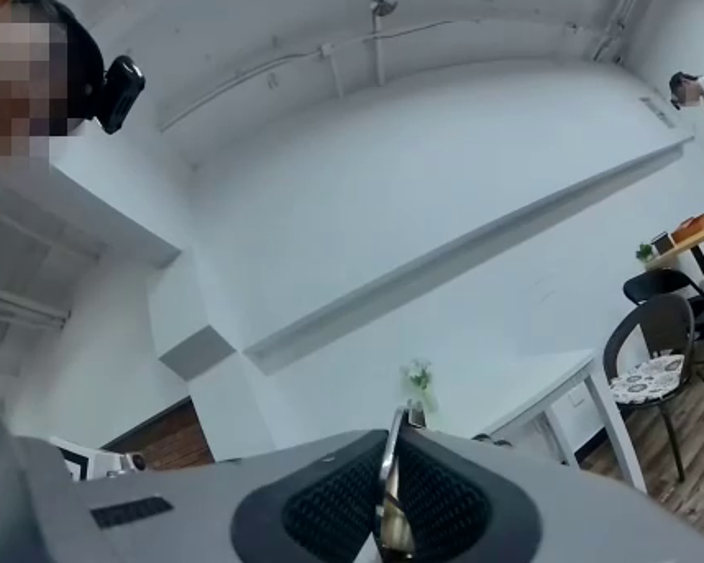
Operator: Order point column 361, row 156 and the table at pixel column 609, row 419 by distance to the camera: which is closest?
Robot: Pretty sure it's the table at pixel column 609, row 419.
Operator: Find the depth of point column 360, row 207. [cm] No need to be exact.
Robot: It's 149 centimeters away.
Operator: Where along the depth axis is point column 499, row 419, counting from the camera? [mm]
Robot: Estimated at 582 millimeters.
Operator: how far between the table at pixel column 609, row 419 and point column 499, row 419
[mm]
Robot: Around 465 millimeters, point to point.
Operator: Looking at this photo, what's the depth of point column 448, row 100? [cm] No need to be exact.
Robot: 175 centimeters.
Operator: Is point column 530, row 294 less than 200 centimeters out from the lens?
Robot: Yes.
